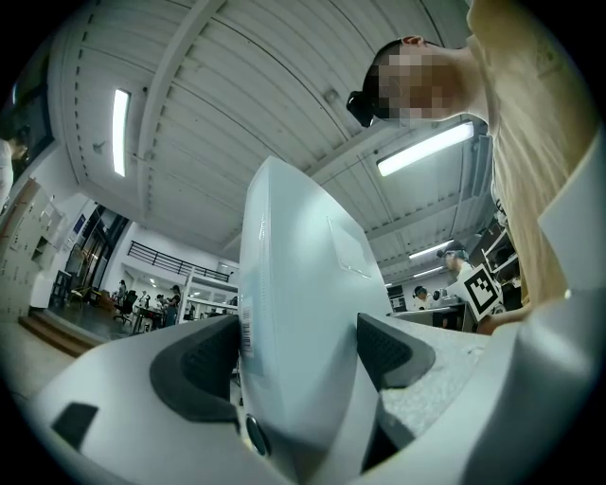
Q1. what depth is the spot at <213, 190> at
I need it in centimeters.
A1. about 198 cm

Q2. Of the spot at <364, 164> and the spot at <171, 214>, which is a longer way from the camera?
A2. the spot at <171, 214>

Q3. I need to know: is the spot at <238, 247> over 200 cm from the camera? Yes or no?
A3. yes

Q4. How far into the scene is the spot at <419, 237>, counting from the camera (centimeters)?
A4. about 319 cm

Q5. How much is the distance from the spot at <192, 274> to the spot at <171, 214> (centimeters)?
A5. about 138 cm

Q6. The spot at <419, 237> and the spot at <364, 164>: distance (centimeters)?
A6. about 291 cm

